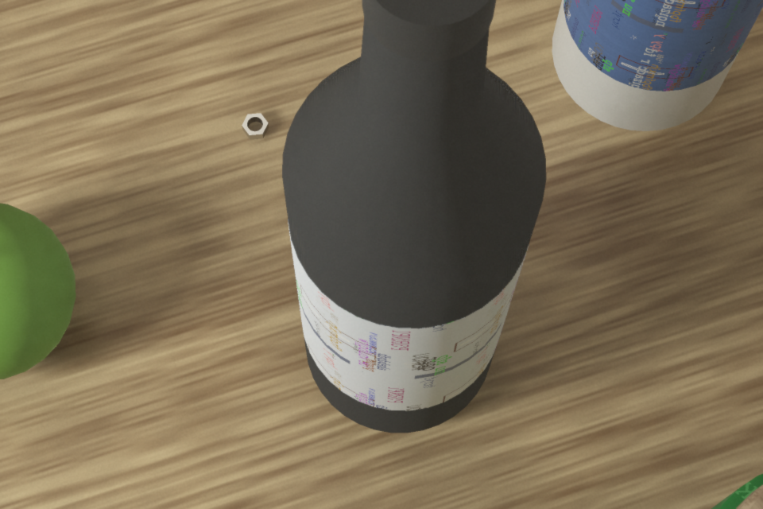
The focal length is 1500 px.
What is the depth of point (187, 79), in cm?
64.2
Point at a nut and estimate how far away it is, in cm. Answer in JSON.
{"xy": [252, 119], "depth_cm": 63.3}
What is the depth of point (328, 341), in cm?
50.4
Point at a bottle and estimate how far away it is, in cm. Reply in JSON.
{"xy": [410, 214], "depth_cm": 39.4}
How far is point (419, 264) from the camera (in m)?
0.41
